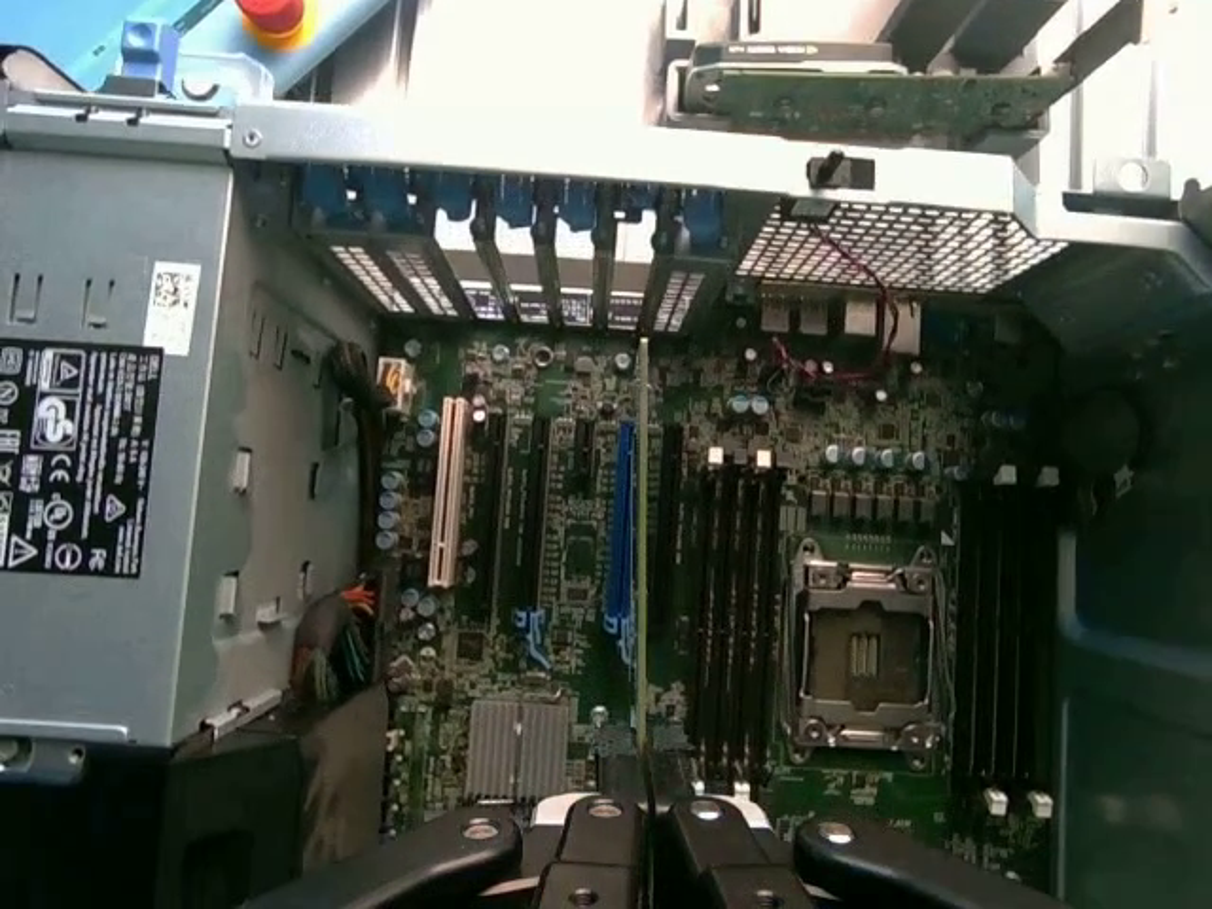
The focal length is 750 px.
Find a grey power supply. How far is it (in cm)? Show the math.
Position in the image: (114, 455)
Endpoints: (186, 161), (186, 737)
Apparent span = 737 - 161 = 576 px
True span: about 16.3 cm
Depth = focal length * true span / apparent span = 750 * 16.3 / 576 = 21.2 cm
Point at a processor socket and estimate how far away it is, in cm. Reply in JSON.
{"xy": [864, 654], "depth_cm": 34.6}
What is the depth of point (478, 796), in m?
0.332
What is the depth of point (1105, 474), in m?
0.326
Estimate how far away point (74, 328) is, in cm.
20.7
